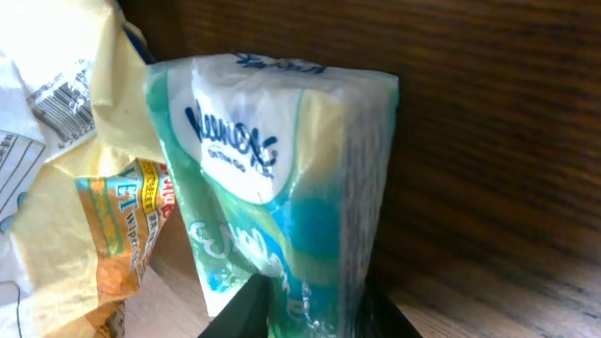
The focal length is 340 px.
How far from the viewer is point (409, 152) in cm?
7.8

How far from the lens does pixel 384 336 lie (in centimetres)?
6.4

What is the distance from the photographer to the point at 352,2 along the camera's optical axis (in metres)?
0.07

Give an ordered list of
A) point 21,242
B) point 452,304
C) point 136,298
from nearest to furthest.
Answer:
point 452,304 → point 21,242 → point 136,298

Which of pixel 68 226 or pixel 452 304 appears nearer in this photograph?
pixel 452 304

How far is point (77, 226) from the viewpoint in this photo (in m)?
0.11

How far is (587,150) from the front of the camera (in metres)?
0.06

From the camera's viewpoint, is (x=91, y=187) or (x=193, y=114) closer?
(x=193, y=114)

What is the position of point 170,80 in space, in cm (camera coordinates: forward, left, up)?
(7.6, 2.9, 2.0)

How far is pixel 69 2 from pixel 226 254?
0.258 feet

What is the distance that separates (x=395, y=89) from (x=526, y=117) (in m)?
0.03

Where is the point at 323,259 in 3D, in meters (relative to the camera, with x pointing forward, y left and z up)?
(0.070, -0.005, -0.019)

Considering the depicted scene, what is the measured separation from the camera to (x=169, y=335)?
0.21 m

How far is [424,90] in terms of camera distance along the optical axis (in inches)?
2.83

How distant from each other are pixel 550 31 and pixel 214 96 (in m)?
0.06

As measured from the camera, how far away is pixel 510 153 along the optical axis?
0.216ft

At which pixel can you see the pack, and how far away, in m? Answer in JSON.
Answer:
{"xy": [282, 179], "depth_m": 0.064}

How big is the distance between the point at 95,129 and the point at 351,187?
0.08m
